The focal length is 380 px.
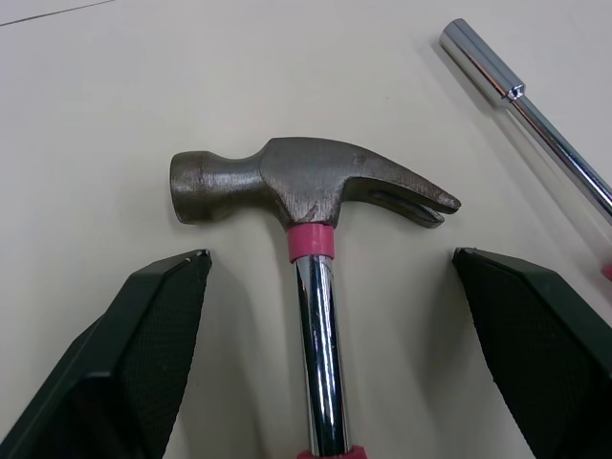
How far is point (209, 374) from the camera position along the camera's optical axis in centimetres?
9.6

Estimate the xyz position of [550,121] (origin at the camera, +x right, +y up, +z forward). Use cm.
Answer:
(8.0, 3.5, 12.0)

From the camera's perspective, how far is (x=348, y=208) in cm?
11.2

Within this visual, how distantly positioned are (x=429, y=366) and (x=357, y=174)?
53 mm

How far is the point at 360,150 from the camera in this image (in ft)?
0.334

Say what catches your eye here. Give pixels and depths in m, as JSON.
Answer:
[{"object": "pink-handled hammer", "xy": [316, 190], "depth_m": 0.097}]

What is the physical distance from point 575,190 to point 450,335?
0.061 meters

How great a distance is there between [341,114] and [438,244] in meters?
0.053

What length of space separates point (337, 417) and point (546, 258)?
0.243ft

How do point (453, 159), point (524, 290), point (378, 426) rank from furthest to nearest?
point (453, 159)
point (378, 426)
point (524, 290)

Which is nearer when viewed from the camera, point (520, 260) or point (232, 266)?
point (520, 260)

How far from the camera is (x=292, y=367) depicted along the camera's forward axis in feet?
0.318

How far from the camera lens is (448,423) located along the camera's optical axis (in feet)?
0.306

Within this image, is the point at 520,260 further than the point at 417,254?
No

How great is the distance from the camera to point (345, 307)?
103mm

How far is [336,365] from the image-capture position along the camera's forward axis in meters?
0.086

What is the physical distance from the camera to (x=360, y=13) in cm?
14.0

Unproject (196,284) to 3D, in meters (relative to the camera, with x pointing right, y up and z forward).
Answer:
(-0.025, -0.013, 0.089)
